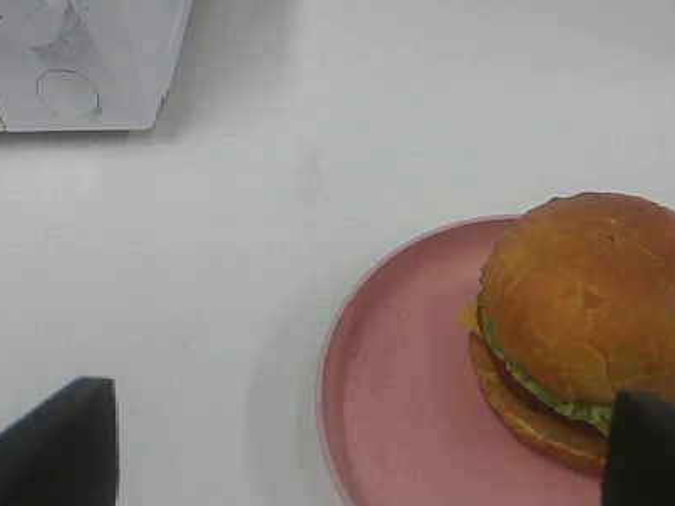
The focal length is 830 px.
Question: The burger at (608, 324) closer than 10 centimeters to the fingertips? Yes or no?
Answer: No.

